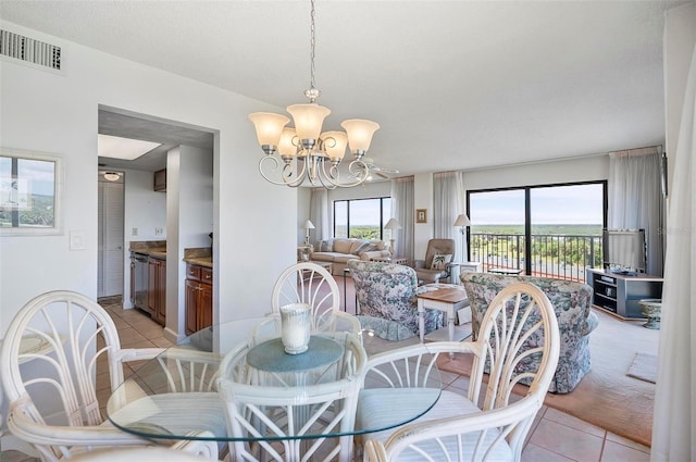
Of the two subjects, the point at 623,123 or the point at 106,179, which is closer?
the point at 623,123

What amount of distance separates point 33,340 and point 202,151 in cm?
245

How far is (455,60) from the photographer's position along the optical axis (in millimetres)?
2225

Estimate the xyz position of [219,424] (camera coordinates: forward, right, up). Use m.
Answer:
(1.23, -0.50, -0.75)

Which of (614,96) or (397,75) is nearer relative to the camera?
(397,75)

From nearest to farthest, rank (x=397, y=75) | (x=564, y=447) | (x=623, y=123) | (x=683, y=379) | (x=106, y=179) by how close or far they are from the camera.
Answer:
(x=683, y=379)
(x=564, y=447)
(x=397, y=75)
(x=623, y=123)
(x=106, y=179)

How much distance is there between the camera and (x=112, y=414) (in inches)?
41.8

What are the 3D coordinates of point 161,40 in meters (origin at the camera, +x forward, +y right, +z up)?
(2.00, -1.17, 1.19)

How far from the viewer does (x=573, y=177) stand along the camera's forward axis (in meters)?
5.64

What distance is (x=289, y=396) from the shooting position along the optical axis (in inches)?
40.7

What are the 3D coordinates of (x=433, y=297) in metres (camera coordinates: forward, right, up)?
(3.15, 0.85, -0.66)

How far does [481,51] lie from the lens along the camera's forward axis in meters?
2.12

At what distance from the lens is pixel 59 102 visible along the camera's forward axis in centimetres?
197

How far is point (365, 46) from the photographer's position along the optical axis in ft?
6.66

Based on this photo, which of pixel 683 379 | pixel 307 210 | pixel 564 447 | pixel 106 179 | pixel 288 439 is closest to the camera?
pixel 288 439

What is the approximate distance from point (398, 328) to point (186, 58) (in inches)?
91.1

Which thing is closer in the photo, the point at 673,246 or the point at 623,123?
the point at 673,246

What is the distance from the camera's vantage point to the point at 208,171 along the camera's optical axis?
3771 millimetres

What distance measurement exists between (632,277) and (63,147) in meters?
6.19

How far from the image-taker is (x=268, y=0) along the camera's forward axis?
1630 mm

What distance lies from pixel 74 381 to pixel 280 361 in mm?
1761

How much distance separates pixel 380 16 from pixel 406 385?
1.90 m

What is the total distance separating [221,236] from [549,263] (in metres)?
6.19
